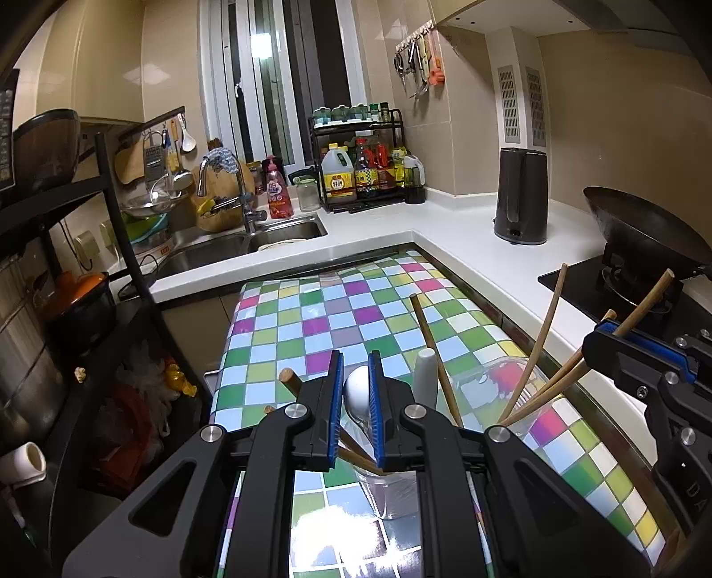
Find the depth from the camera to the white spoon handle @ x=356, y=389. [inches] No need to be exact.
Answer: About 4 inches.
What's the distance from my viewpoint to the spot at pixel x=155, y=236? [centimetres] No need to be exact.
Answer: Around 92 centimetres.
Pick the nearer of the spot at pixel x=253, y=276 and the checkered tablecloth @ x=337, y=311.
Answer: The checkered tablecloth @ x=337, y=311 is nearer.
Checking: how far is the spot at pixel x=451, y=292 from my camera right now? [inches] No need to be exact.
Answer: I'd say 22 inches.
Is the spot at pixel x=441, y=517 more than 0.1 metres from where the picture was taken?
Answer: No
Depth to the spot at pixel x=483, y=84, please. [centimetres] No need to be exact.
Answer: Depth: 69 centimetres.
